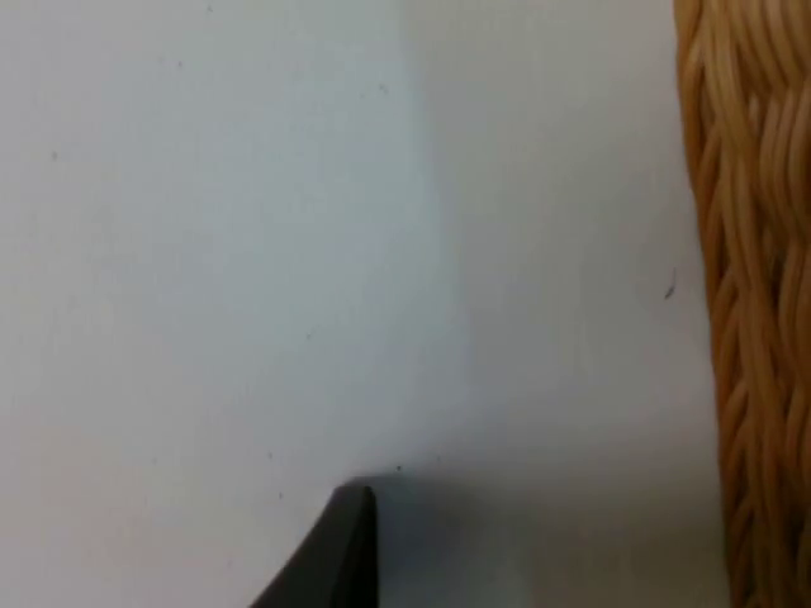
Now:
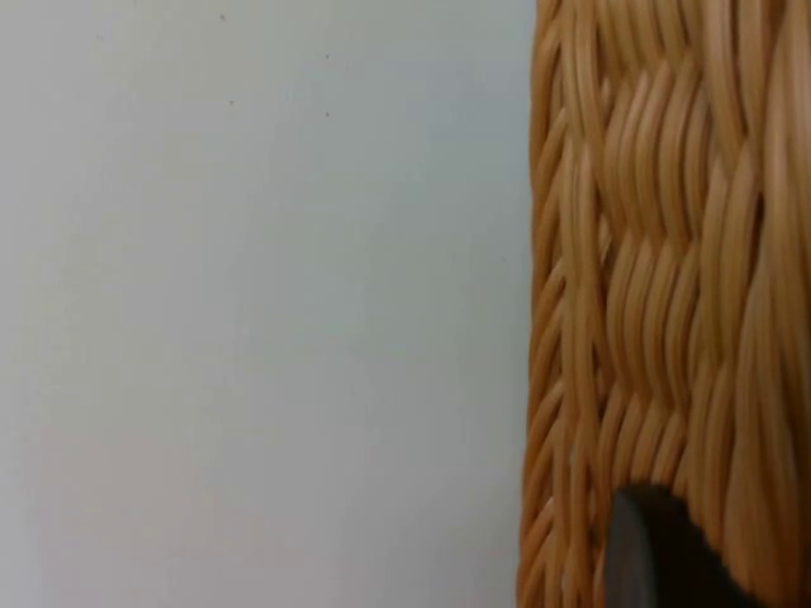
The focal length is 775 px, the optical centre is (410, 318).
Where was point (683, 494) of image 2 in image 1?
moved
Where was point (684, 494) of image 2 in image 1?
moved
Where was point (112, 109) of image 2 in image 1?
out of view
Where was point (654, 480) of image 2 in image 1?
moved
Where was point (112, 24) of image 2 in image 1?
out of view
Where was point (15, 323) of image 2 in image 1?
out of view
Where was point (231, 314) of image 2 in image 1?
out of view
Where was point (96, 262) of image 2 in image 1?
out of view
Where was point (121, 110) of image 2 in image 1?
out of view
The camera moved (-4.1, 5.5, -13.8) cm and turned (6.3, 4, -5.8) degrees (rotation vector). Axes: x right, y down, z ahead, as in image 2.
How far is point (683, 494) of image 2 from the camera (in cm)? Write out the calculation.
Match in image 1: it moved, so can't triangulate
Estimated depth: about 12.0 cm
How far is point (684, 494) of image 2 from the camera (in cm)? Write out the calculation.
Match in image 1: it moved, so can't triangulate
Estimated depth: about 12.0 cm
